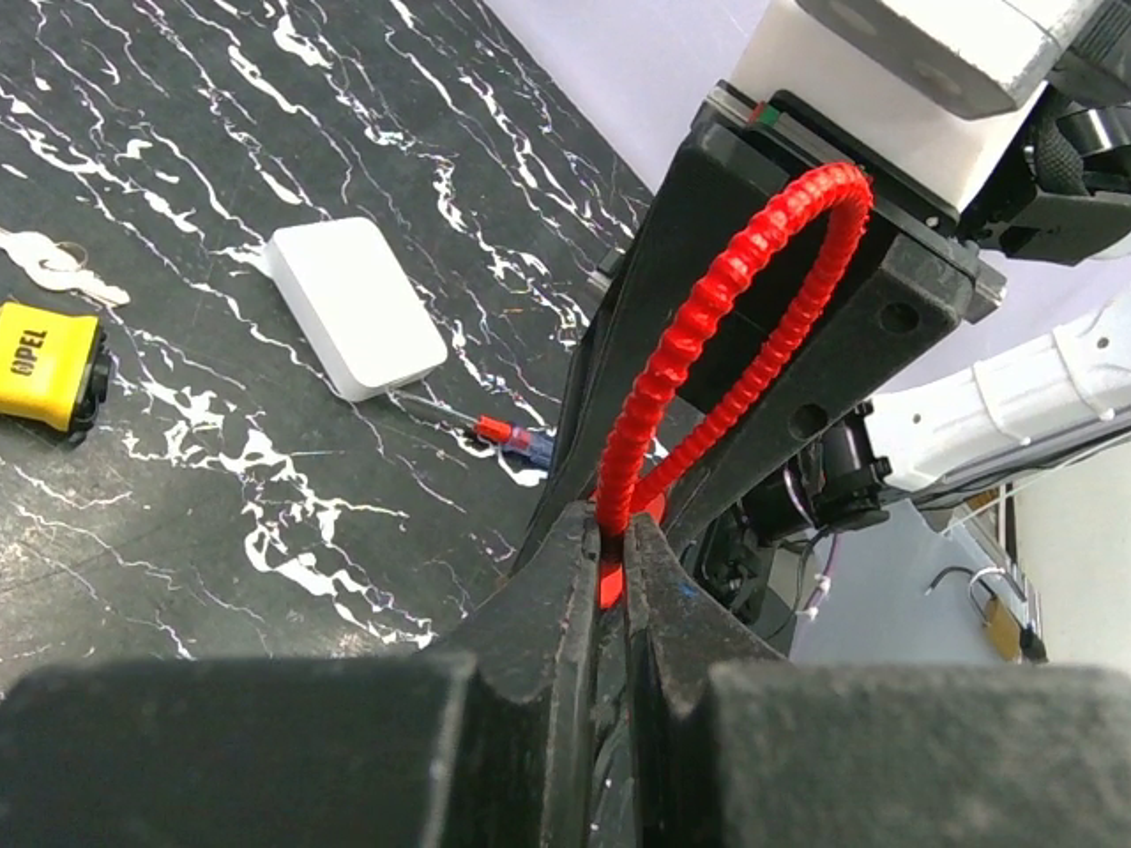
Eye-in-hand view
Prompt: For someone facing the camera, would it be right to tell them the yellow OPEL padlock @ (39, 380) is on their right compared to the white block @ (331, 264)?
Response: yes

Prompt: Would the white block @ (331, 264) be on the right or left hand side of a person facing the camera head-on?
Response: right

